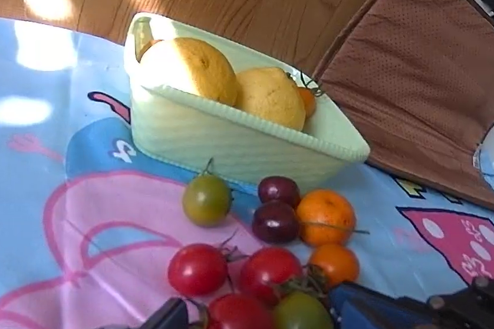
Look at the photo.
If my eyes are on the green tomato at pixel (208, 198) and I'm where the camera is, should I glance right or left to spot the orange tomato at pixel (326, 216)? Right.
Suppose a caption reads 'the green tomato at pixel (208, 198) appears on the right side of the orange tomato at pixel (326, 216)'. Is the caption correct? No.
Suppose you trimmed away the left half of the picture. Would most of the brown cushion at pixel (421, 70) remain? Yes.
